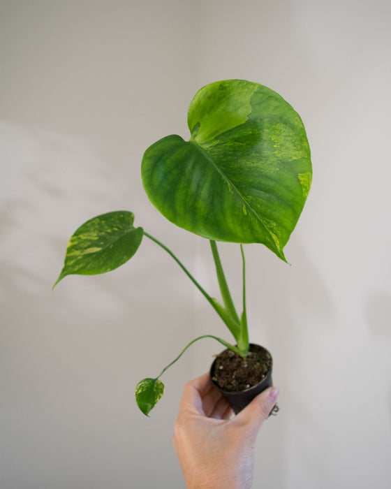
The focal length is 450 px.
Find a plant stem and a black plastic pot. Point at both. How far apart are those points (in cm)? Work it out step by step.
Plant stem: pixel (243, 320), depth ≈ 43.7 cm
Black plastic pot: pixel (247, 393), depth ≈ 44.3 cm
Gap in the image plane ≈ 7.3 cm
Depth gap = 44.3 − 43.7 = 0.6 cm
Straight-line distance = √(gap in the image plane² + depth gap²) = √(7.3² + 0.6²) = 7.3 cm
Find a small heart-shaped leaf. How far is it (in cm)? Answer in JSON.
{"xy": [101, 244], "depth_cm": 38.2}
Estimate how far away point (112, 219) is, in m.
0.403
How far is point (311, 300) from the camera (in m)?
0.568
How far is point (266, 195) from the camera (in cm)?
29.9
